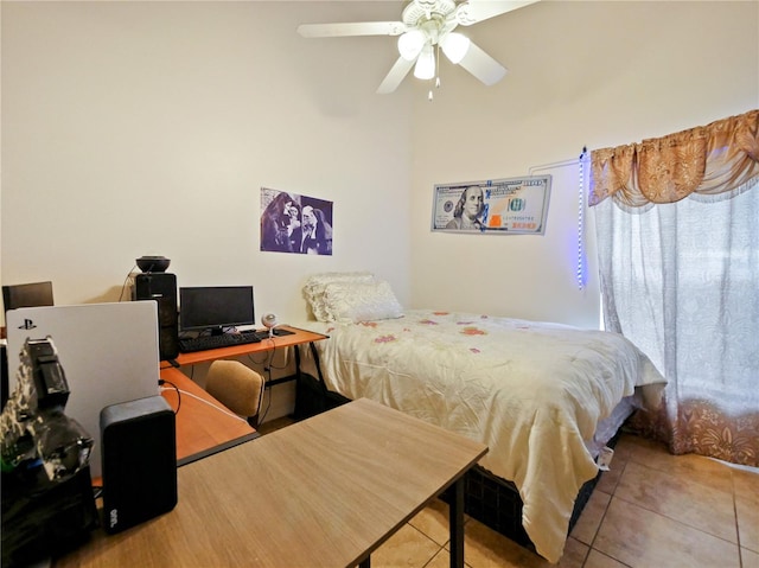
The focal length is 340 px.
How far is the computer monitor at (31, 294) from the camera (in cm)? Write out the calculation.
Edge pixels: (2, 298), (53, 293)
Actual size ≈ 20.1 cm
Apparent size = √((53 − 2)² + (298 − 293)²) = 51 px
Distance = focal length × actual size / apparent size = 340 × 20.1 / 51 = 134.0 cm
